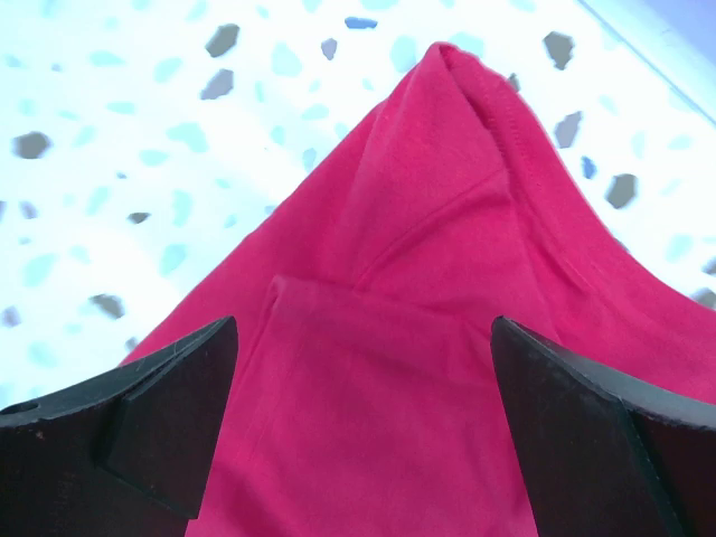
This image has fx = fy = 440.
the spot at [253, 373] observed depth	21.6cm.
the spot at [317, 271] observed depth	21.3cm.
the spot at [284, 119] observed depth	21.9cm.
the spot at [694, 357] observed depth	21.0cm.
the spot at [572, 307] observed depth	21.2cm.
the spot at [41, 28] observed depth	22.2cm.
